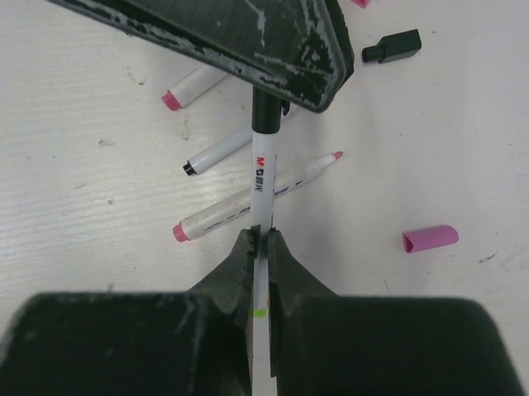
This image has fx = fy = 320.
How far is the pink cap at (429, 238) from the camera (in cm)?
18.6
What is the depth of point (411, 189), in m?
0.202
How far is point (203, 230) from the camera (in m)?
0.189
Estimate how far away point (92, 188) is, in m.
0.192
